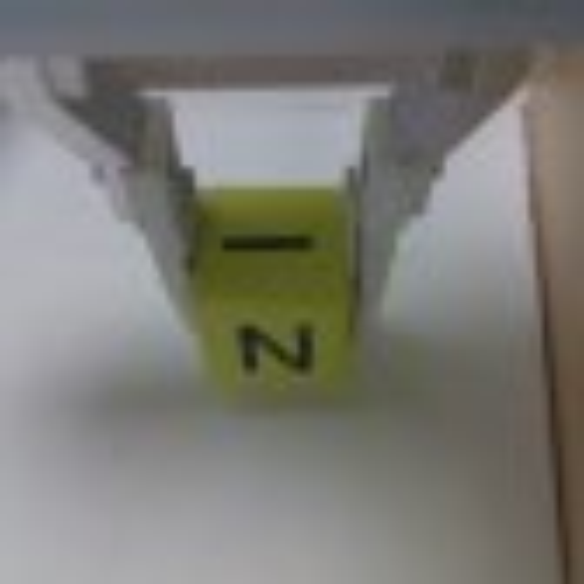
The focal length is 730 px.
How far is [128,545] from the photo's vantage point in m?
0.171

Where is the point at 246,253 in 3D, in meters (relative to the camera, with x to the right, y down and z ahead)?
(-0.012, -0.009, 0.171)

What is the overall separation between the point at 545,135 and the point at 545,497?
10.4 cm

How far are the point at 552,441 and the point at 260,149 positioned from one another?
0.136 meters

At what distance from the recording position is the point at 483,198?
0.232 meters

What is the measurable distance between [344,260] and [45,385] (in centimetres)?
9.2

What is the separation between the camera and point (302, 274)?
0.168 m

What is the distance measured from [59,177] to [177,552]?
143mm

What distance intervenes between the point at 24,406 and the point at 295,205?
0.301 ft

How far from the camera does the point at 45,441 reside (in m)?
0.190

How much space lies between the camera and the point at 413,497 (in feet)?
0.567

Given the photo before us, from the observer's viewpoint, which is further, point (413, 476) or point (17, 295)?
point (17, 295)

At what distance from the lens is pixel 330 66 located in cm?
26.5

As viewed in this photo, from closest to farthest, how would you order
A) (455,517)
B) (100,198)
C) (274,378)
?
(455,517)
(274,378)
(100,198)

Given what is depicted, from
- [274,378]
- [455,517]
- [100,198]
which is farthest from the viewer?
[100,198]

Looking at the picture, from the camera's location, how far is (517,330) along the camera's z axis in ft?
0.655

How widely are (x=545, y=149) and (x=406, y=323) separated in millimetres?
66

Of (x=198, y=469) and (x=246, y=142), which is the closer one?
(x=198, y=469)

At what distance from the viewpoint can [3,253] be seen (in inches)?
9.17

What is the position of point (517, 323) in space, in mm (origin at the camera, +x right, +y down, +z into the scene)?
(60, 8, 201)

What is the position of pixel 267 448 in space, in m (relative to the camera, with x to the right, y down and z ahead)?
(-0.008, 0.039, 0.184)

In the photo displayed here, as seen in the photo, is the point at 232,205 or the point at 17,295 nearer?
the point at 232,205

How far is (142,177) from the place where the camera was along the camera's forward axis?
0.476 feet
